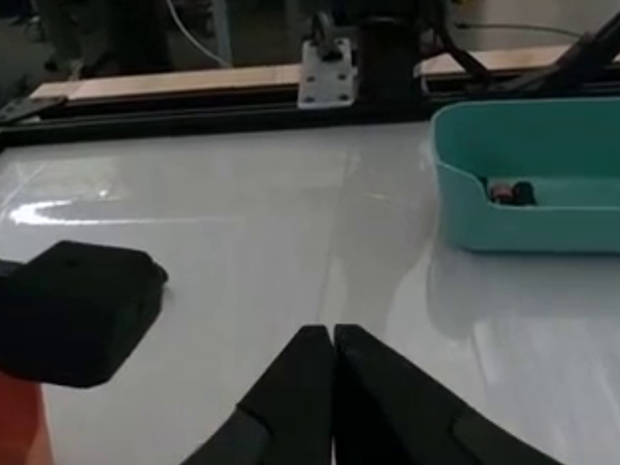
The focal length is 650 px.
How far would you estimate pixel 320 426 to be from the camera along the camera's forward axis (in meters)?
0.07

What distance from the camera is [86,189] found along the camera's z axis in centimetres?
51.1

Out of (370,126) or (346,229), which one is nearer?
(346,229)

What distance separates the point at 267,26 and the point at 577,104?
3.20 metres

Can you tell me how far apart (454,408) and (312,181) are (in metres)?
0.43

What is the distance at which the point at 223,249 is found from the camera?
0.43m

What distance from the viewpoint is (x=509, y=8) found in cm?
350.4

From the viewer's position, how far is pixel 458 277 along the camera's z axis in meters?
0.39

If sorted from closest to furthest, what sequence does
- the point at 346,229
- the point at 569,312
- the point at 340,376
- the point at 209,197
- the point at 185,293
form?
1. the point at 340,376
2. the point at 569,312
3. the point at 185,293
4. the point at 346,229
5. the point at 209,197

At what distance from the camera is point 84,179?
1.735ft

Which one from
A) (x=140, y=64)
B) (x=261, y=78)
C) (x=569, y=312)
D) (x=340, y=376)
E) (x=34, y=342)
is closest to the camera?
(x=340, y=376)

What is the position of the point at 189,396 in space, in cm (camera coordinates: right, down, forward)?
(-6.1, 8.2, 31.9)

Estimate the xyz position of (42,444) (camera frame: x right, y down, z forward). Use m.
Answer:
(-0.113, 0.090, 0.263)

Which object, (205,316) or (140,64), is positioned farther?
(140,64)

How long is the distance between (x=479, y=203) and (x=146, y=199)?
253 mm

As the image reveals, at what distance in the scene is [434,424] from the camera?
70mm

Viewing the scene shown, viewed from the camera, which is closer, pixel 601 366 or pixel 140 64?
pixel 601 366

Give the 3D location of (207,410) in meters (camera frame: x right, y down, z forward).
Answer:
(-0.050, 0.087, 0.310)

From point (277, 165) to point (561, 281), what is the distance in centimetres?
24.1

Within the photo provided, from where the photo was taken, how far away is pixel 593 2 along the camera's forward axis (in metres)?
3.46

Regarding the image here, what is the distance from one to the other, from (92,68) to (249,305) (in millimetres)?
3244

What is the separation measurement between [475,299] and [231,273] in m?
0.15

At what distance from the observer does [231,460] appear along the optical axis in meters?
0.06
